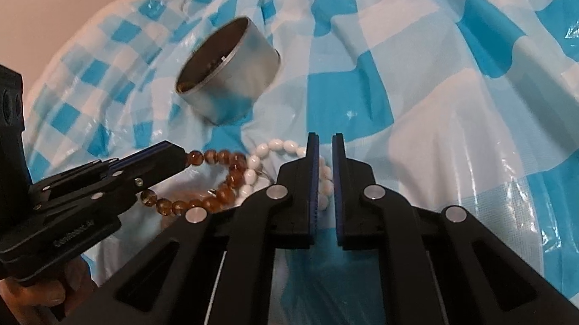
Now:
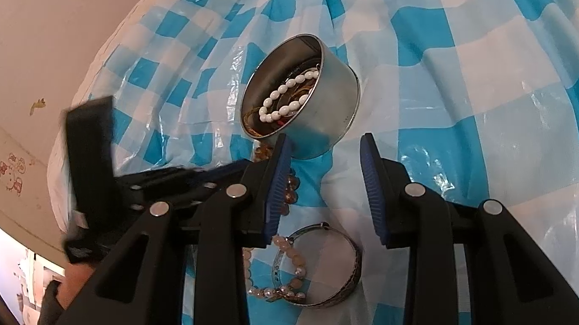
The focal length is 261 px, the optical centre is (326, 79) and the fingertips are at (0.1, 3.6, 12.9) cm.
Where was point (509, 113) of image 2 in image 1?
[398, 39]
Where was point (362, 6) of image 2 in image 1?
[289, 4]
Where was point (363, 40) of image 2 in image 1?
[286, 26]
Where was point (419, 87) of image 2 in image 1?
[328, 46]
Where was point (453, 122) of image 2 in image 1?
[355, 63]
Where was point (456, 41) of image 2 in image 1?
[359, 9]
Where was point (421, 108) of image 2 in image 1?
[328, 57]
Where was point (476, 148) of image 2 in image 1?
[374, 73]
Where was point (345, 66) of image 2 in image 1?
[270, 47]
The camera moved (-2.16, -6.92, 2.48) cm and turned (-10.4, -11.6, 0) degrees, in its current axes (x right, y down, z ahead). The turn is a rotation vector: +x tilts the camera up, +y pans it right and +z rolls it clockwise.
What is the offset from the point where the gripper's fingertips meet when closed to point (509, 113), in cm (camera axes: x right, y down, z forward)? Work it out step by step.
Same point in image 1: (398, 39)
Lens distortion: too large to triangulate
Estimated depth ≈ 11.4 cm
Right of the camera ≈ 9.9 cm
Down from the camera ≈ 1.8 cm
From the fingertips = (right, down, depth) - fingertips = (9.9, 1.8, 11.4) - (0.1, 3.6, 12.9) = (9.8, -1.8, -1.5) cm
Between the fingers? no
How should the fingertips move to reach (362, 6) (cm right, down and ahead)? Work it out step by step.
Same point in image 1: (289, 4)
Lens distortion: small
Corrected for the turn = (289, 4) rotated by (10.4, 11.6, 0) degrees = (342, -50)
Shift in y = -50 - 6 = -56 px
Pixels from centre = -50 - 79 = -129 px
Depth = (focal length × move down - pixels from centre × move ahead) / shift = (261 × (-6.92) - (-129) × 2.48) / (-56) = (-1806.12 - (-319.92)) / (-56) = -1486.2 / (-56) = 26.5 cm
Right of the camera ≈ 3.8 cm
Down from the camera ≈ -7.7 cm
From the fingertips = (right, down, depth) - fingertips = (3.8, -7.7, 26.5) - (0.1, 3.6, 12.9) = (3.7, -11.3, 13.6) cm
Between the fingers? no
